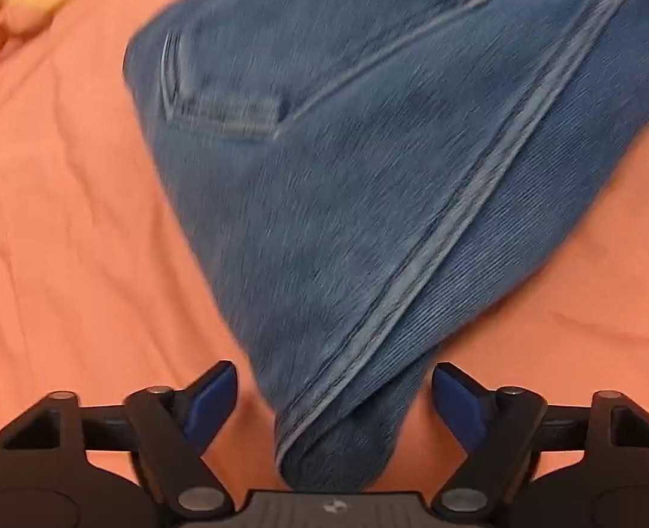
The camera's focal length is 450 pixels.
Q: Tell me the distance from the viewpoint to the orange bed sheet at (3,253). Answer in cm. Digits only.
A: 25.9
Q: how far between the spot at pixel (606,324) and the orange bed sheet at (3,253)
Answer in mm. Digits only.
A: 365
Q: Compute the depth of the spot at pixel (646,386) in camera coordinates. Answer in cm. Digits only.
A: 13.7
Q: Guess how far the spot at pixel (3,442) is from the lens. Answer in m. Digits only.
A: 0.066
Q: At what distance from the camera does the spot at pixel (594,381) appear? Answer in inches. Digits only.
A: 5.8
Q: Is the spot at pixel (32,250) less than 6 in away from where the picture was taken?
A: nope
